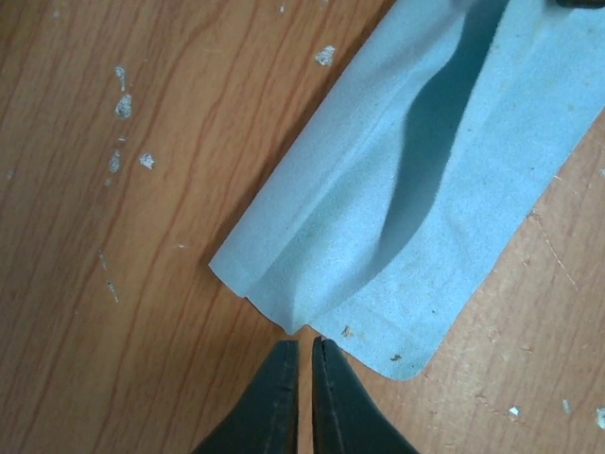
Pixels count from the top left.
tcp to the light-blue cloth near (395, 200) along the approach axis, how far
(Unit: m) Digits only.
0.028
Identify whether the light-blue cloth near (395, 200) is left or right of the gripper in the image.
right
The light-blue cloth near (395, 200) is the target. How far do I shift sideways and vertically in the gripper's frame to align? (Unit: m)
0.026 to the right / 0.034 up
